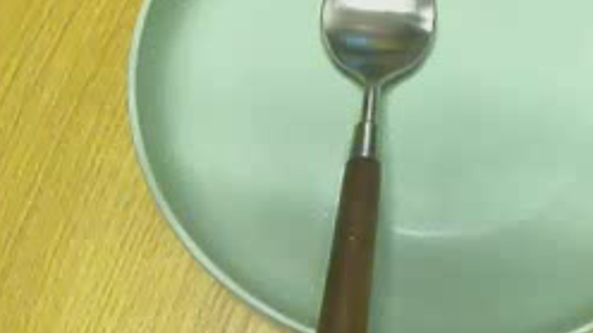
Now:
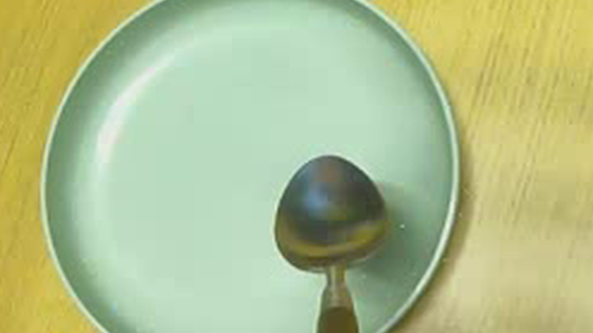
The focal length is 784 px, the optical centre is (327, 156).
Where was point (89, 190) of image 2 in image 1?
[204, 71]
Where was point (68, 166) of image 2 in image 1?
[173, 38]
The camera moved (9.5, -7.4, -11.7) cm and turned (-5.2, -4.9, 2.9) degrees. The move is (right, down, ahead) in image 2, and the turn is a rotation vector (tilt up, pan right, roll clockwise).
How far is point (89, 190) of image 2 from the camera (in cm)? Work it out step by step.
Match in image 1: (204, 71)
Lens distortion: too large to triangulate
Depth: about 38.4 cm
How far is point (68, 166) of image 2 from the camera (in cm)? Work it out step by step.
Match in image 1: (173, 38)
Lens distortion: too large to triangulate
Depth: about 38.0 cm
